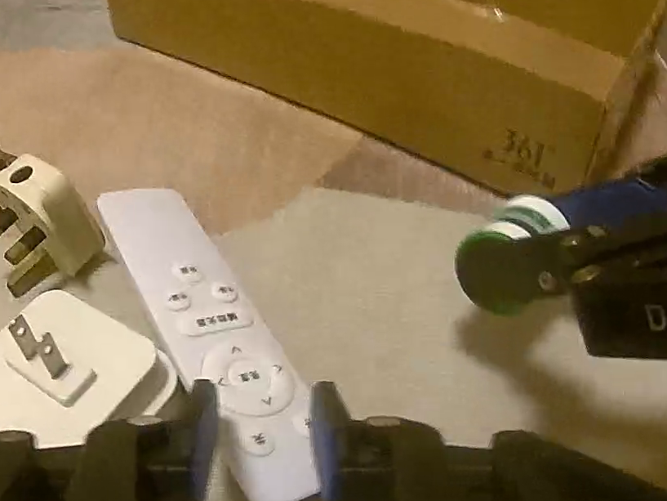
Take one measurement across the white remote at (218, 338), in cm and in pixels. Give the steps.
Actual size ≈ 3.1 cm
Opposite edges: (174, 362), (259, 316)
Size in the image = √((259 - 174)² + (362 - 316)²) = 97 px
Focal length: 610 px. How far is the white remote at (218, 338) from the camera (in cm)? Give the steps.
Distance = focal length × actual size / size in the image = 610 × 3.1 / 97 = 19.5 cm
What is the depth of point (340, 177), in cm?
28.7
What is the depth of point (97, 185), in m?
0.29
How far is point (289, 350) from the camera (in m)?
0.22
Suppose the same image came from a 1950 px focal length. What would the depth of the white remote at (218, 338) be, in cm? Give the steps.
Distance = focal length × actual size / size in the image = 1950 × 3.1 / 97 = 62.3 cm
